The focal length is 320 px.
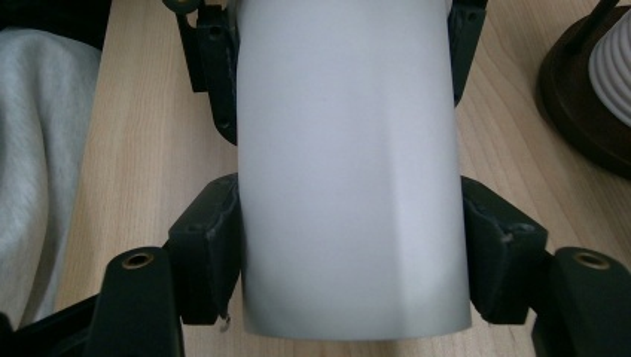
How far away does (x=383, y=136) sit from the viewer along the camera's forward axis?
0.227 feet

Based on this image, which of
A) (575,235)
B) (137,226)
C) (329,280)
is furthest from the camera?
(137,226)

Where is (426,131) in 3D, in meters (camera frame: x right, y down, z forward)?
(0.025, -0.010, 0.072)

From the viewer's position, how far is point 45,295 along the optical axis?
0.159 meters

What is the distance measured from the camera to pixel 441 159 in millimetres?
74

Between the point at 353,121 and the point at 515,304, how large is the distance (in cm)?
5.2

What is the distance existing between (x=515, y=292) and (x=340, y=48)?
0.209 ft

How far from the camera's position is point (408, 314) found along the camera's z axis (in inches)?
2.60

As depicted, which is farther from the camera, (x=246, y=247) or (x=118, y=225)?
(x=118, y=225)

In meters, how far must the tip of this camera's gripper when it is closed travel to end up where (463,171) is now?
0.085

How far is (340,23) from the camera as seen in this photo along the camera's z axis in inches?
2.75

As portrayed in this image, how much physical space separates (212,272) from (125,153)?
5.99 inches

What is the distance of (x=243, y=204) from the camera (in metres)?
0.080

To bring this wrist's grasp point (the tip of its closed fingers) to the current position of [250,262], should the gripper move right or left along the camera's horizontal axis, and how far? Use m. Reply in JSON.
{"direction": "left", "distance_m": 0.024}

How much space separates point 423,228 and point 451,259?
0.035 ft

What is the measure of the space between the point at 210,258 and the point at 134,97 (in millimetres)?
176

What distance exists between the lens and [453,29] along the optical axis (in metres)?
0.102

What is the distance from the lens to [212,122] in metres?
0.188

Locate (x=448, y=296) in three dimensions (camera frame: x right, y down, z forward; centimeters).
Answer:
(2.9, 2.6, 7.0)

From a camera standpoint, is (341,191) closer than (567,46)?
Yes

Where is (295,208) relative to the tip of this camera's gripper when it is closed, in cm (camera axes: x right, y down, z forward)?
(-1.3, 0.0, -4.3)

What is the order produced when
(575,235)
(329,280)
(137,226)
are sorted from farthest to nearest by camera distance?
(137,226)
(575,235)
(329,280)

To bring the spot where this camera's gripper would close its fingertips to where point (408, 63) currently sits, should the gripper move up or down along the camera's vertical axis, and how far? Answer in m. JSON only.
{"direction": "up", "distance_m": 0.032}

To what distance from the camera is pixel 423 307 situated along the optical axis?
67mm

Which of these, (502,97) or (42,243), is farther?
(502,97)

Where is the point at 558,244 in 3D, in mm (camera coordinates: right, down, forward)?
(111, 30, 146)
